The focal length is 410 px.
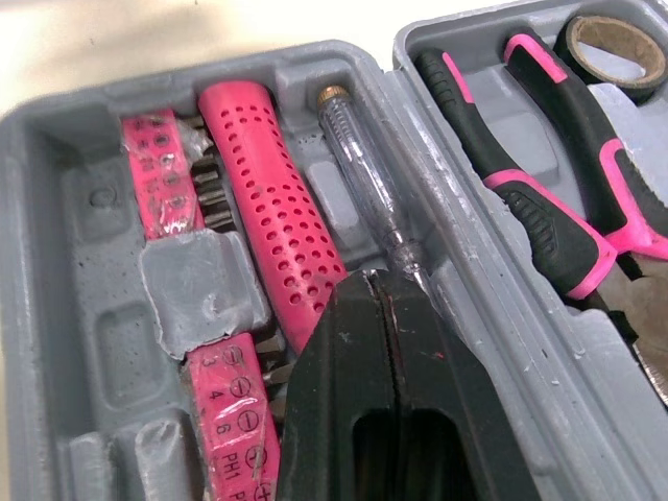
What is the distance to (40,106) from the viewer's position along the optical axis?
0.388 ft

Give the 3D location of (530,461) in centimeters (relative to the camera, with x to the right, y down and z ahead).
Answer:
(4.3, 4.8, 9.1)

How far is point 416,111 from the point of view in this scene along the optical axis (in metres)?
0.130

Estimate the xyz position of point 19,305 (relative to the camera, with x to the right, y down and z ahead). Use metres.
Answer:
(-0.078, 0.014, 0.099)

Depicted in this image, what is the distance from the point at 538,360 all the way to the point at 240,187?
0.292 feet

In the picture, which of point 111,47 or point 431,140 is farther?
point 111,47

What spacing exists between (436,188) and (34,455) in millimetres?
117

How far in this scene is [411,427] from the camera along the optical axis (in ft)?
0.187

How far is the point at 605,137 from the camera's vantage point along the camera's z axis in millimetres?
130

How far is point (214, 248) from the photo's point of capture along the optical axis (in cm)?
10.7

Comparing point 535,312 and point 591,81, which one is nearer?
point 535,312

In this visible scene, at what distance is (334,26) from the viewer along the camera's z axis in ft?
0.523

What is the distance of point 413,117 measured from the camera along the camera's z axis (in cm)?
12.9

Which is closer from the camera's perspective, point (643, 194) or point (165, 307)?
point (165, 307)

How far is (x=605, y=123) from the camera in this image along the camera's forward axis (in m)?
0.133

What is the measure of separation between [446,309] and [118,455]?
0.086 m

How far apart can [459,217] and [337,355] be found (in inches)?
2.60

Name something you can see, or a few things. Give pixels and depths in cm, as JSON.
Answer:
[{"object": "grey moulded plastic tool case", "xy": [104, 346], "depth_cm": 10.3}, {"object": "hot-pink plastic handle", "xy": [273, 224], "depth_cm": 10.7}]
